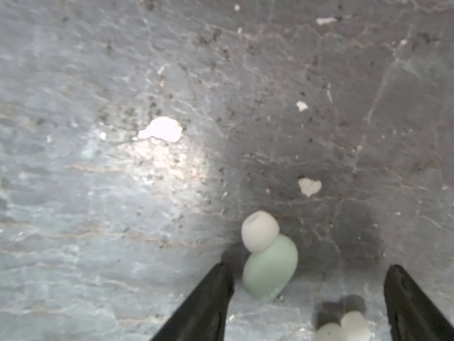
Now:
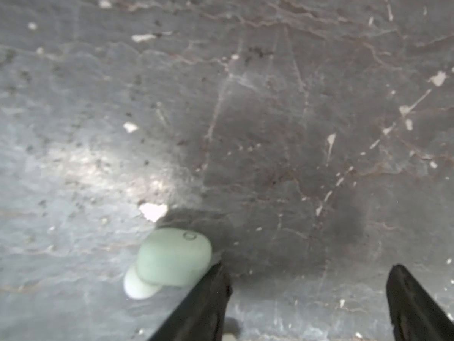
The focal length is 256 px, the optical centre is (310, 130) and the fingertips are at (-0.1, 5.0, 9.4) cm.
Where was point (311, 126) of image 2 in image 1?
out of view
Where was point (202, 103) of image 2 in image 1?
[367, 87]
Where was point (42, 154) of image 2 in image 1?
[228, 126]
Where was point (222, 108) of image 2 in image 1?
[384, 92]
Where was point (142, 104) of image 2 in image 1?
[315, 84]
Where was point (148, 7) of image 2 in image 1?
out of view
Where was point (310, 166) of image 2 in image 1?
out of view
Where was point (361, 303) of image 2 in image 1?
out of view
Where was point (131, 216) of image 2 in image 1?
[290, 189]
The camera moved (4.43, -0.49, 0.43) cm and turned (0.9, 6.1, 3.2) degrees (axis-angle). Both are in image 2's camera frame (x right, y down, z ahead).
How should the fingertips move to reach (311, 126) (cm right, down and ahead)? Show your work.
Same point in image 1: out of view, so can't triangulate
Depth by eye ≈ 9.3 cm
Right of the camera = (x − centre x) × depth / focal length = (311 − 310) × 9.3 / 256 = 0.0 cm
Down from the camera = (y − centre y) × depth / focal length = (126 − 130) × 9.3 / 256 = -0.1 cm
Offset = (right, down, depth) − fingertips = (0.0, -0.1, 9.3) − (-0.1, 5.0, 9.4) = (0.1, -5.1, -0.1) cm
Would the fingertips close on that exact spot? no
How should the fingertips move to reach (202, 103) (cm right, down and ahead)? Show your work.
Same point in image 1: (367, 87)
Lens distortion: small
With the camera's turn undone = (367, 87) rotated by (-0.9, -6.1, -3.2) degrees = (337, 90)
Shift in x = 337 − 202 = 135 px
Pixels from centre = 337 − 310 = 27 px
Depth = (focal length × move right − pixels from centre × move ahead) / shift = (256 × 4.43 − 27 × 0.43) / 135 = (1134.08 − 11.61) / 135 = 1122.47 / 135 = 8.3 cm
Right of the camera = (x − centre x) × depth / focal length = (202 − 310) × 8.3 / 256 = -3.5 cm
Down from the camera = (y − centre y) × depth / focal length = (103 − 130) × 8.3 / 256 = -0.9 cm
Offset = (right, down, depth) − fingertips = (-3.5, -0.9, 8.3) − (-0.1, 5.0, 9.4) = (-3.4, -5.9, -1.1) cm
Would the fingertips close on that exact spot? no
